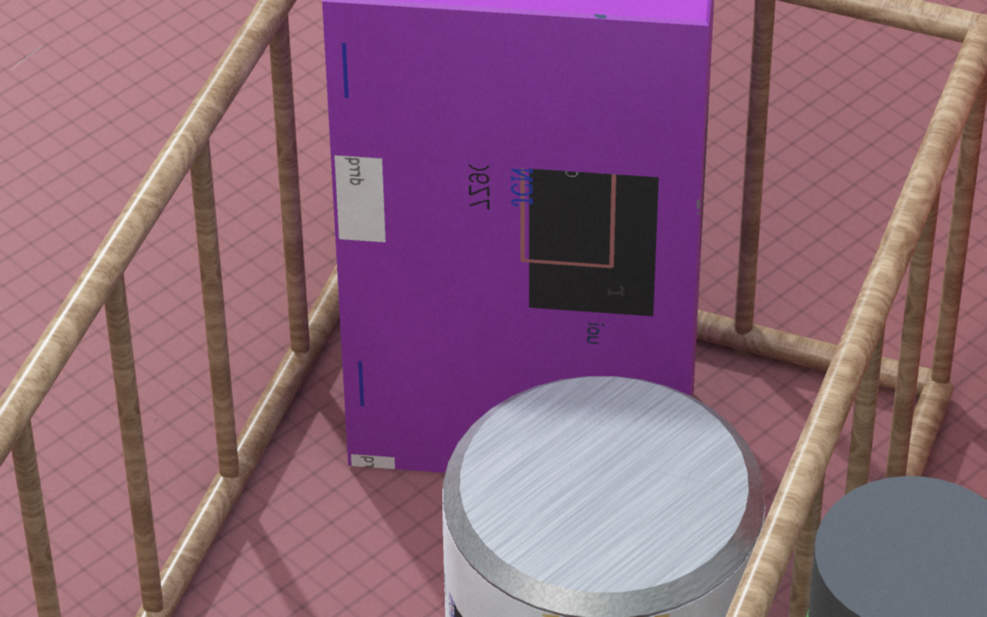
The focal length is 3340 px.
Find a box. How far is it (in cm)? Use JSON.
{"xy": [510, 204], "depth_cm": 83.8}
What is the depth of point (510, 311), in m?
0.865
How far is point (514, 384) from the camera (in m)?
0.884
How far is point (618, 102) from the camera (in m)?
0.809
